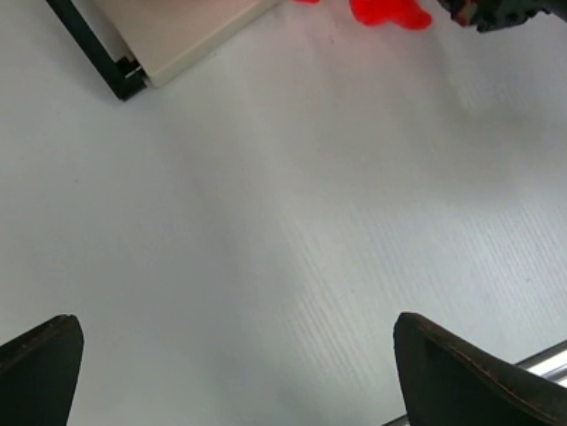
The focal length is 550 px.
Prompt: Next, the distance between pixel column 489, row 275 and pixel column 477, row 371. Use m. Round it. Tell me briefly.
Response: About 0.34 m, straight-line.

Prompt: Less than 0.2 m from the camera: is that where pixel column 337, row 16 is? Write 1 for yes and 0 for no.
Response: 0

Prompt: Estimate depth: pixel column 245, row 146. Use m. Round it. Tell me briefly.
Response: Roughly 0.41 m from the viewpoint.

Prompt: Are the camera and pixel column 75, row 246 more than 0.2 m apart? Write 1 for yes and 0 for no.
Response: 1

